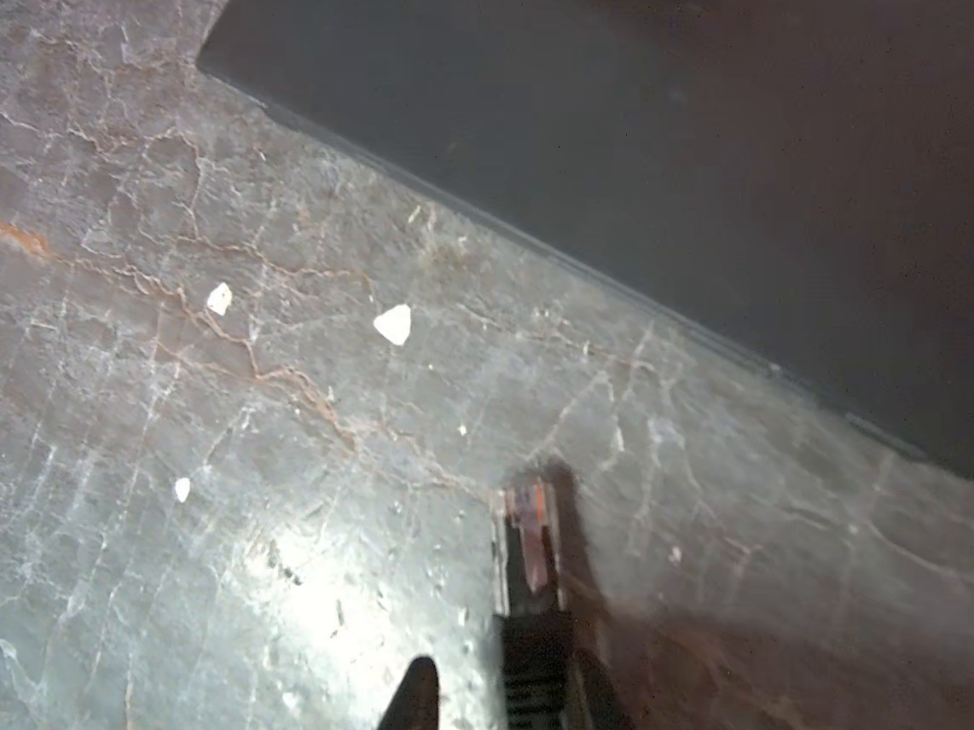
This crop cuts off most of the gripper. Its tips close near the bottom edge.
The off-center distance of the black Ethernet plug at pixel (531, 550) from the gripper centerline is 0.3 inches right.
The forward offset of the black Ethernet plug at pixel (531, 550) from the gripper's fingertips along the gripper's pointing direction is 0.9 inches.
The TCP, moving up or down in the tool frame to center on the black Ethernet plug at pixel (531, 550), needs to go 0.3 inches up.
